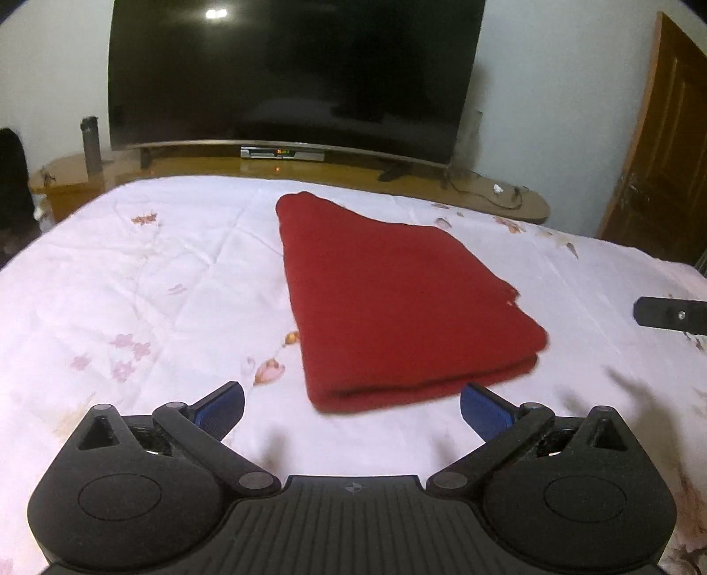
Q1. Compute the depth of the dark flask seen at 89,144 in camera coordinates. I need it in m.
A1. Roughly 0.719 m from the viewpoint.

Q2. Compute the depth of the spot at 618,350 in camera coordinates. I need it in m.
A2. Roughly 0.354 m from the viewpoint.

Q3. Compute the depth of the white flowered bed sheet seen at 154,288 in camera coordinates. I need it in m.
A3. Roughly 0.274 m from the viewpoint.

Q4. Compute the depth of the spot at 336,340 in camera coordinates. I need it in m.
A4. Roughly 0.220 m from the viewpoint.

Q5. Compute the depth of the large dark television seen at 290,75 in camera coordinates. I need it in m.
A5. Roughly 0.767 m from the viewpoint.

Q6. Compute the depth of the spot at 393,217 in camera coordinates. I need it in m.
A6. Roughly 0.520 m from the viewpoint.

